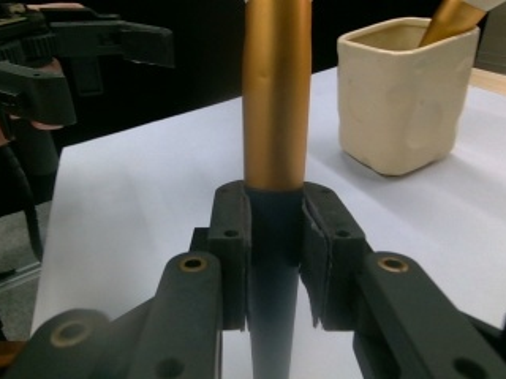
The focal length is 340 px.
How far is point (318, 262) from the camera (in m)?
0.077
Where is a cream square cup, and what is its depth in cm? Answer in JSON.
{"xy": [404, 79], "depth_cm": 24.0}
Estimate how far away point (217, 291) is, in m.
0.061
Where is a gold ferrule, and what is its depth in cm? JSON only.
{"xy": [277, 40], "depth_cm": 6.6}
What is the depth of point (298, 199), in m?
0.082
